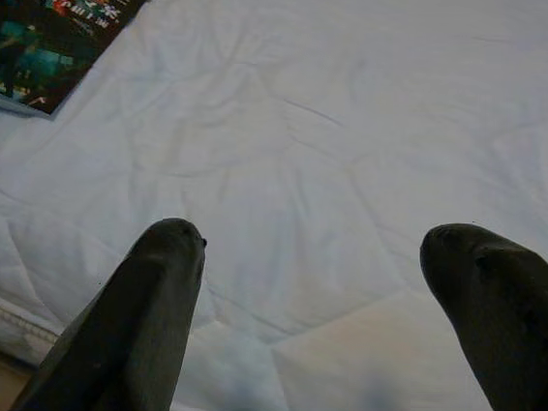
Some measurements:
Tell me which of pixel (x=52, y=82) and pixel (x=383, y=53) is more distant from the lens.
pixel (x=383, y=53)

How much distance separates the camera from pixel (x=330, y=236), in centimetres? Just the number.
24.4

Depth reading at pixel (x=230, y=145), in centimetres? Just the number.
28.9

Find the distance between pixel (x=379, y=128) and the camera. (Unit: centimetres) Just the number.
30.3

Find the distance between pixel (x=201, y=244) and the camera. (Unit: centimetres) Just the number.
10.6

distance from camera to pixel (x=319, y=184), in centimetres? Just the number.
26.7

